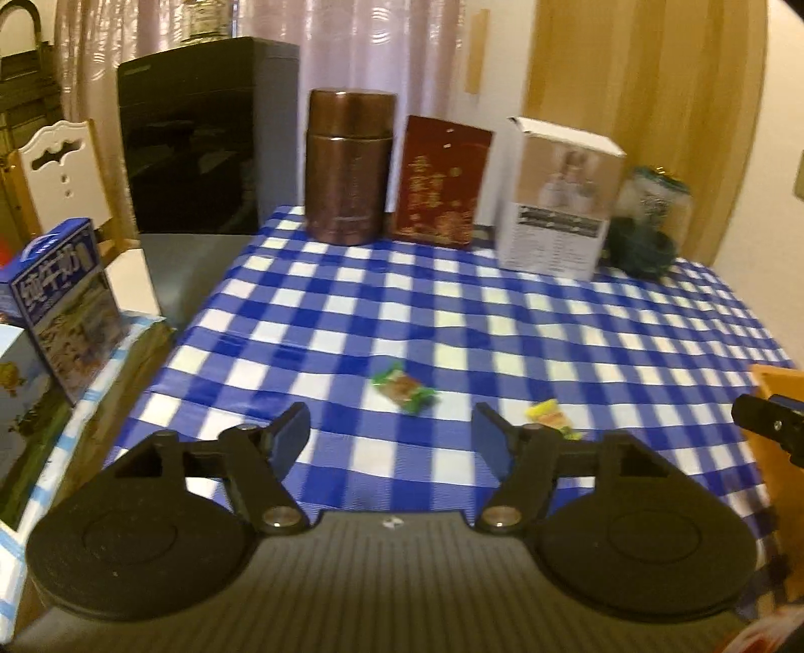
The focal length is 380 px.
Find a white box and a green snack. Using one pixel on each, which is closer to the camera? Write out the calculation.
White box: pixel (560, 201), depth ≈ 40.3 cm
Green snack: pixel (402, 389), depth ≈ 27.6 cm
Compare the depths: 27.6 < 40.3
Closer: green snack
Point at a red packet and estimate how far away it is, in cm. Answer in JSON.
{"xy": [440, 184], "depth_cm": 44.0}
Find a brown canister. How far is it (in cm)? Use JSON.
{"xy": [350, 167], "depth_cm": 41.8}
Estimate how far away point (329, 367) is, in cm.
30.1
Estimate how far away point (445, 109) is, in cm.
119.6
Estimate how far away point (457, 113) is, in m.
0.976
